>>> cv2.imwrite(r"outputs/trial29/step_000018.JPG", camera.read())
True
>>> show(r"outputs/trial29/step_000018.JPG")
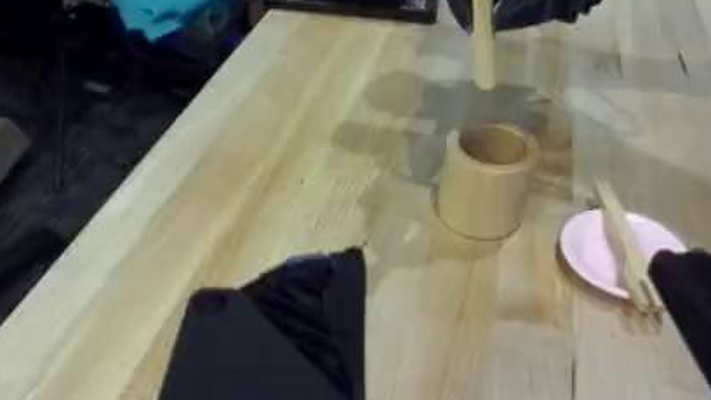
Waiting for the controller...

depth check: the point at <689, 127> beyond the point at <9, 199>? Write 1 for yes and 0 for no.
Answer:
0
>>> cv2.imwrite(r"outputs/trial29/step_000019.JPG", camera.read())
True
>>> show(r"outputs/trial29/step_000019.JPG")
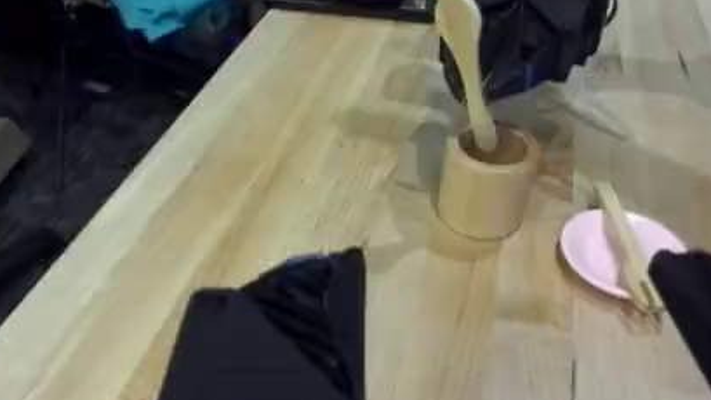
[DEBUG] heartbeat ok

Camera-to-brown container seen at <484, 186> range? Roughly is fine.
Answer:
39 centimetres
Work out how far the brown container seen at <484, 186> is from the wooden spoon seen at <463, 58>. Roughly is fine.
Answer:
8 centimetres
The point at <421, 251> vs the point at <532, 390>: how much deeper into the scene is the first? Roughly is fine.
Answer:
8 centimetres
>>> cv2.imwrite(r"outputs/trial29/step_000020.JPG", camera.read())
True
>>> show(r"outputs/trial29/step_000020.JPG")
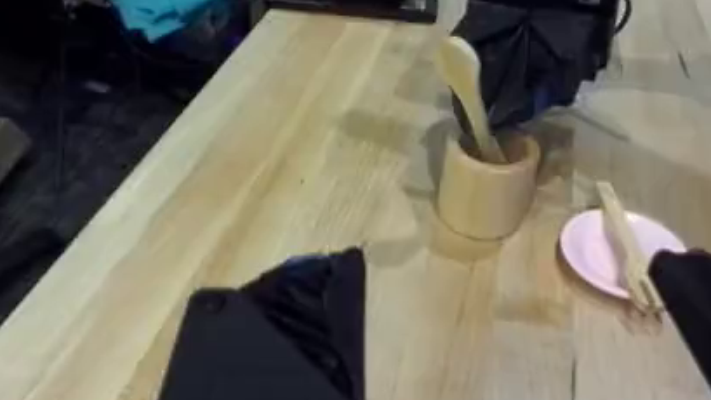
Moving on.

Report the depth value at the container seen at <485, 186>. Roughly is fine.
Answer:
39 centimetres
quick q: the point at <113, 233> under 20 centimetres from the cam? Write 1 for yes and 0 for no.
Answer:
0
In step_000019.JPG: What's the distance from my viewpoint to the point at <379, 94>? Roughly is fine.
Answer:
56 centimetres
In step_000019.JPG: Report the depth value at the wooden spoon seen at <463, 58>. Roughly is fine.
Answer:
35 centimetres
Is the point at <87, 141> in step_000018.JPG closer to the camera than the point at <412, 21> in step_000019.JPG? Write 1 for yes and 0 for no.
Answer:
0
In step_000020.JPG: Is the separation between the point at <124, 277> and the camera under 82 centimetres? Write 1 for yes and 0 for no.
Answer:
1
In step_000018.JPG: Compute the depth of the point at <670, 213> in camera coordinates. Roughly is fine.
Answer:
44 centimetres
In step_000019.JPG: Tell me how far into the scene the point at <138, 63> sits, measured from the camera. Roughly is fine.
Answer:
205 centimetres
